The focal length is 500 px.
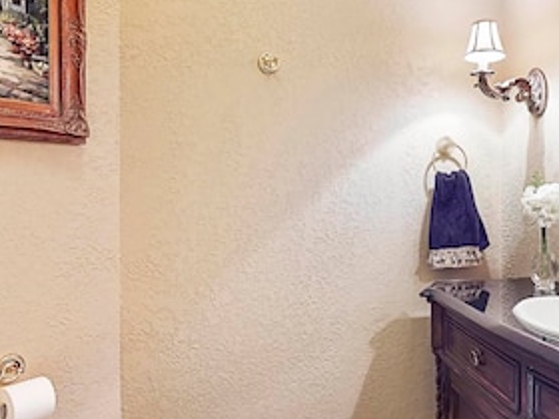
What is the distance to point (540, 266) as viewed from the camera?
61.5 inches

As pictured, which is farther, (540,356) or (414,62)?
(414,62)

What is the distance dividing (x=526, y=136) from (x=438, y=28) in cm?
57

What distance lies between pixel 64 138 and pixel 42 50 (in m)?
0.26

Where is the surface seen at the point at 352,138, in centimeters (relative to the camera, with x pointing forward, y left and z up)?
(192, -30, 28)

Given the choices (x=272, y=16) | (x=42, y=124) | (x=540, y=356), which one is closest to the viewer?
(x=540, y=356)

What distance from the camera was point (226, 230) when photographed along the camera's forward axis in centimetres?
188

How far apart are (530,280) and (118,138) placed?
1.54 meters

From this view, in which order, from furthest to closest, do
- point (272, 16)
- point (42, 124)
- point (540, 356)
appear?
point (272, 16) > point (42, 124) > point (540, 356)

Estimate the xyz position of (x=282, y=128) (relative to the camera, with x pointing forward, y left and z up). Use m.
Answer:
(1.89, -0.03, 0.30)

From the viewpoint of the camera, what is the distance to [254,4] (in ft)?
6.08

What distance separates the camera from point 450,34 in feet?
6.46

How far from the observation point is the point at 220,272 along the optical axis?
188 centimetres

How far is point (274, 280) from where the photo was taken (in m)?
1.91

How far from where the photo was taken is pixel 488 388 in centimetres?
131

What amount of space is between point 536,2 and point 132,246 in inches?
69.1

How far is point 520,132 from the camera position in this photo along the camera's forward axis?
6.18 feet

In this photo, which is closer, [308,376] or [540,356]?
[540,356]

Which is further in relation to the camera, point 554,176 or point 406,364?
point 406,364

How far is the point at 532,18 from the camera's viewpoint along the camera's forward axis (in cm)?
182

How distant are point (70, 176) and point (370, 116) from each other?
1046 millimetres

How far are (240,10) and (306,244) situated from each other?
0.89 meters

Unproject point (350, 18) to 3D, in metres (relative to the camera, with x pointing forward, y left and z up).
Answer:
(1.91, -0.29, 0.74)
